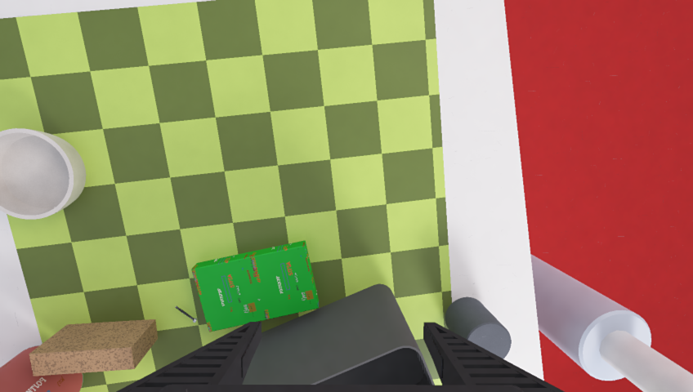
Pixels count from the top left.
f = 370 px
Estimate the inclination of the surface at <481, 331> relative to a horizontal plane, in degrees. Around 1 degree
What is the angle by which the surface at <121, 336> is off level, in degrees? Around 90 degrees
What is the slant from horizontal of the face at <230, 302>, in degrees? Around 0 degrees
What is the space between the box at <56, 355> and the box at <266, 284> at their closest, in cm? Around 5.8 centimeters
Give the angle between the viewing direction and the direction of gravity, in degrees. Around 11 degrees
